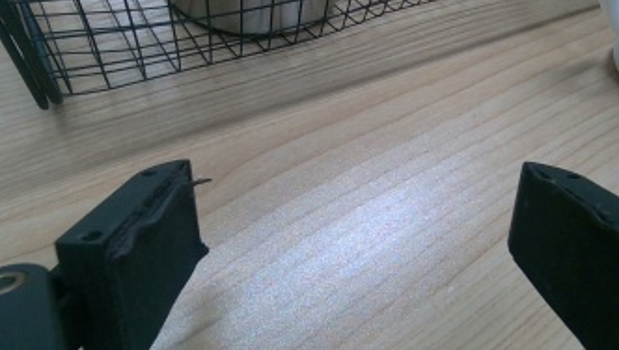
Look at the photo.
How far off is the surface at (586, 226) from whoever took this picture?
The z-distance from the camera to the surface at (586, 226) is 6.5 cm.

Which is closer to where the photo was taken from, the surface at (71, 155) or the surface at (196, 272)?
Out of the surface at (71, 155) and the surface at (196, 272), closest to the camera is the surface at (196, 272).

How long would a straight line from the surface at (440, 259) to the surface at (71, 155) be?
Straight-line distance, the surface at (440, 259) to the surface at (71, 155): 13.6 cm.

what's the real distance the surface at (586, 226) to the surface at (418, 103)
As the crow flies, the surface at (586, 226) to the surface at (418, 103) is 12.5 cm.

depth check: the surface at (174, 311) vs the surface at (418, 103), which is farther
Checking the surface at (174, 311) against the surface at (418, 103), the farther from the camera turns out to be the surface at (418, 103).

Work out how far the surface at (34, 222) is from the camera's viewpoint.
The distance from the camera to the surface at (34, 222) is 13.3 cm.

